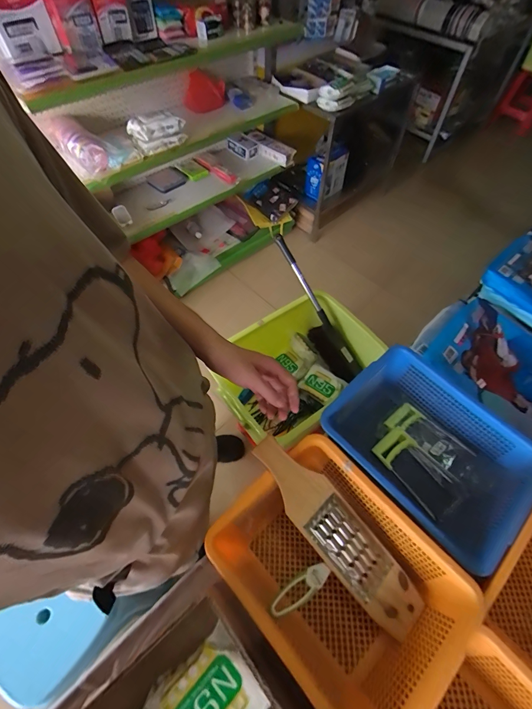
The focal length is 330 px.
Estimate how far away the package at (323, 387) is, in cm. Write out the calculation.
Edges: (305, 374), (338, 396)
Physical size: about 13.7 cm
Size in pixels = sqrt((338 - 305)^2 + (396 - 374)^2) = 40 px
Distance = focal length * physical size / size in pixels = 330 * 13.7 / 40 = 113.0 cm
